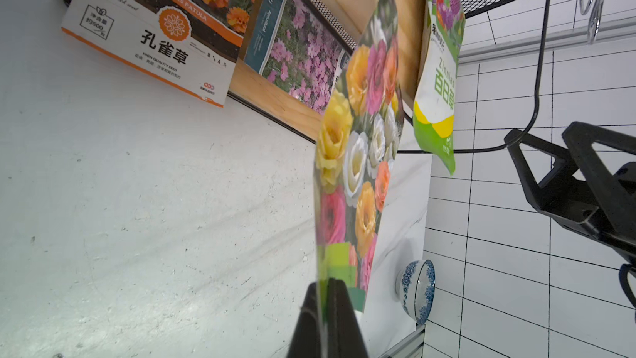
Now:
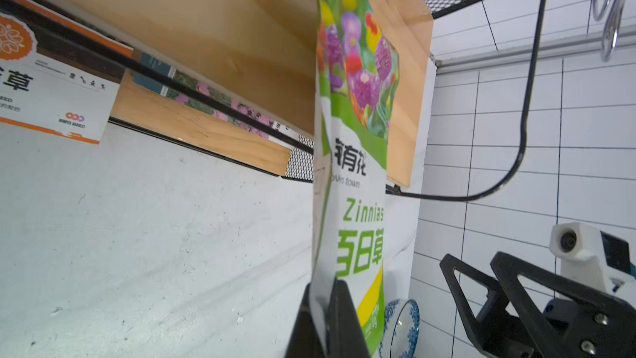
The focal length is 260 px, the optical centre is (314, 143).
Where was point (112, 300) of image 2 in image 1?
[229, 226]
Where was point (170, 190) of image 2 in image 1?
[262, 147]
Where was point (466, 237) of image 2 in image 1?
[472, 210]
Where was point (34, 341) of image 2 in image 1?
[187, 248]
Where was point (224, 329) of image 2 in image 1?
[294, 264]
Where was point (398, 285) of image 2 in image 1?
[414, 253]
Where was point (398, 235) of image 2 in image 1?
[412, 208]
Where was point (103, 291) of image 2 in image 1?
[224, 218]
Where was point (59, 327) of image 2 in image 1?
[200, 240]
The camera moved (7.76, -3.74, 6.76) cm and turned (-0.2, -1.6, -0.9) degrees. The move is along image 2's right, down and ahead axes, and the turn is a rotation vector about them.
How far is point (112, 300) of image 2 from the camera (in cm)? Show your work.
In image 1: (229, 226)
Lens distortion: small, but non-square pixels can throw off triangulation
Depth ≈ 20.5 cm
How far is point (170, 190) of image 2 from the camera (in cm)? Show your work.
In image 1: (262, 147)
Lens distortion: small
Without the rotation = (262, 147) rotated by (0.2, 1.6, 0.9) degrees = (269, 145)
Shift in x = 269 - 170 = 99 px
Pixels from centre = 269 - 314 = -45 px
Depth = (focal length · move right - pixels from centre · move ahead) / shift = (260 · 7.76 - (-45) · 6.76) / 99 = (2017.6 - (-304.2)) / 99 = 2321.8 / 99 = 23.5 cm
